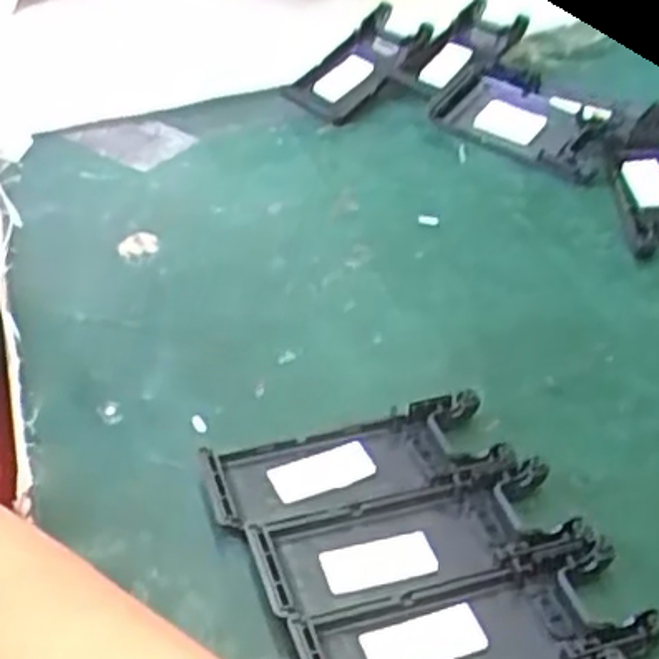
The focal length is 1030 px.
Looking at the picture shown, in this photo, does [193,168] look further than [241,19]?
No

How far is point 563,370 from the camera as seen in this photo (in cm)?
39.3

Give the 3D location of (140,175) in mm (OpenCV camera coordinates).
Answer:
(-96, -79, 523)

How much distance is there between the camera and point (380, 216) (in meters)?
0.49

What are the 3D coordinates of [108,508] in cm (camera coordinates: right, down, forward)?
(-7.8, 6.3, 35.6)

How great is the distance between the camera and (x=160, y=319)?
425 millimetres

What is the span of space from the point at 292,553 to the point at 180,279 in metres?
0.16

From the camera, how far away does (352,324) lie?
0.43 m

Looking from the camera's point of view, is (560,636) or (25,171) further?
(25,171)

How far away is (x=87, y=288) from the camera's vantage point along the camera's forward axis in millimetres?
445

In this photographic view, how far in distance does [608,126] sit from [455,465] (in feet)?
0.77

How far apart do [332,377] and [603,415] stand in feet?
0.33

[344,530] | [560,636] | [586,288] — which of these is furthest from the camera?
[586,288]

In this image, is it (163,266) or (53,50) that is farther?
(53,50)

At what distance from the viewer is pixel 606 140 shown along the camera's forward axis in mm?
509

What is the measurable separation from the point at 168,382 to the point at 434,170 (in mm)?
193

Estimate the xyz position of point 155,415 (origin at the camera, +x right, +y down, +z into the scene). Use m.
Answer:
(-0.066, 0.032, 0.383)

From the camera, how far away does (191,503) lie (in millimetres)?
346

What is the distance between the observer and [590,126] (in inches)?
20.14

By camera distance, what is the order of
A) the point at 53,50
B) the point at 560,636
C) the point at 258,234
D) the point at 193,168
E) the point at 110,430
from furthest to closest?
the point at 53,50 > the point at 193,168 > the point at 258,234 > the point at 110,430 > the point at 560,636

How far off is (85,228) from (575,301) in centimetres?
23.1

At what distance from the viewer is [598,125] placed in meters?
0.51

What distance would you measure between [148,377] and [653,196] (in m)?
0.25
